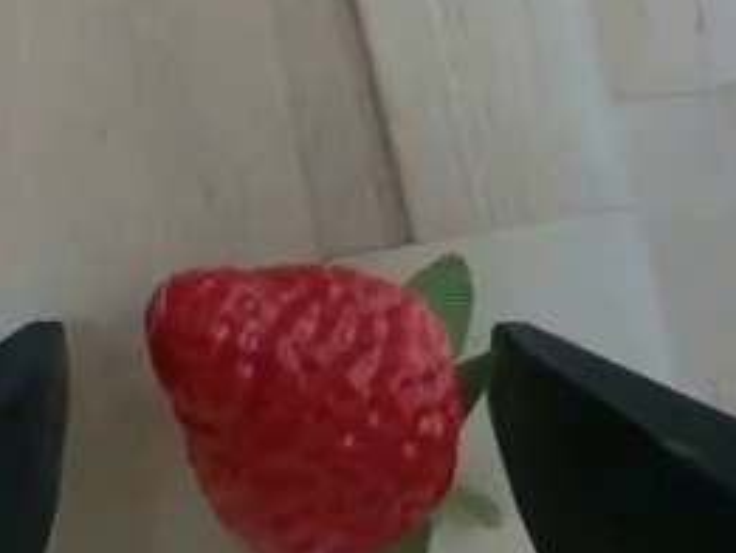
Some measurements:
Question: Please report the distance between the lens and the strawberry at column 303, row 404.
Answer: 94 mm

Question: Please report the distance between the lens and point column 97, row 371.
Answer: 114 mm

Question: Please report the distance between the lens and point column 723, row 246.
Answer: 134 mm

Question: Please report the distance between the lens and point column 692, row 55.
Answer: 135 mm

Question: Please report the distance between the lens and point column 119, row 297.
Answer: 115 mm

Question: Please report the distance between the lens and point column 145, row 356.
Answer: 115 mm

